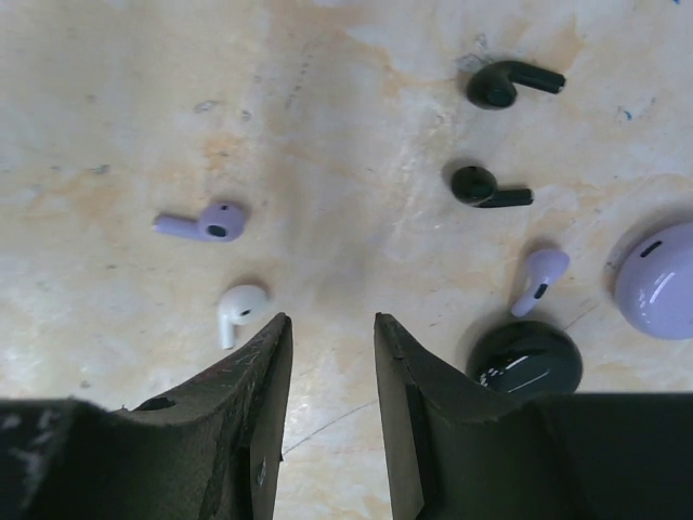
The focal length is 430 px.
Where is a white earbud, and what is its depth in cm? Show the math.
Pixel: (244, 303)
Opposite edges: (221, 299), (248, 323)
Span in the image = √((248 − 221)² + (323 − 299)²) = 36 px
True span ≈ 1.5 cm
Depth = focal length × true span ÷ span in the image = 430 × 1.5 ÷ 36 = 17.9 cm
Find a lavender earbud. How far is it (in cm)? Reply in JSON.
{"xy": [222, 219], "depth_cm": 14.1}
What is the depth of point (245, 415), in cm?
7.6
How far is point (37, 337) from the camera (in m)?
0.173
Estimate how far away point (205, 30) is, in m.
0.125
